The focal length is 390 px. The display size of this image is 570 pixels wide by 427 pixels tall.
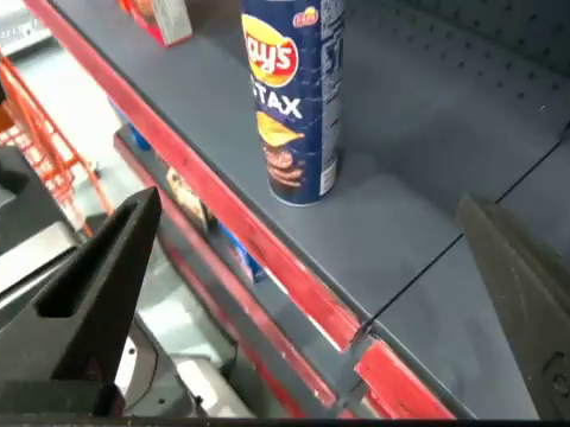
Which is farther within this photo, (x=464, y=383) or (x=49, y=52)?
(x=49, y=52)

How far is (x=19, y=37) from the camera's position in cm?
201.1

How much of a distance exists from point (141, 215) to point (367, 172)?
1.010ft

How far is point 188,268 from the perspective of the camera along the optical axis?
1185 millimetres

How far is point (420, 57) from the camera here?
472mm

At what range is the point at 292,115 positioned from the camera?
0.279 metres

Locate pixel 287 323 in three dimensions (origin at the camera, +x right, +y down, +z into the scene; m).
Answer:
(0.005, 0.198, 0.708)

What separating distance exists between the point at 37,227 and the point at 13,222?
0.036m

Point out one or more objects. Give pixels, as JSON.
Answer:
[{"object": "orange wire cart", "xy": [31, 131]}]

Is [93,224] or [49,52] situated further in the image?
[49,52]

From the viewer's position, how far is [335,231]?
1.164 feet

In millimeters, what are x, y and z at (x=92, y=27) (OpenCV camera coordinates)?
(-286, -276, 576)

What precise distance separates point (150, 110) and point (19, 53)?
2.221 metres

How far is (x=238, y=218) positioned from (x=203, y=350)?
87.9cm

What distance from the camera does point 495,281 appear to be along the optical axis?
0.101 meters

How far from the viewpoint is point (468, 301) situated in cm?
31.0

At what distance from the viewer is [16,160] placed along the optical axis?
56.3cm
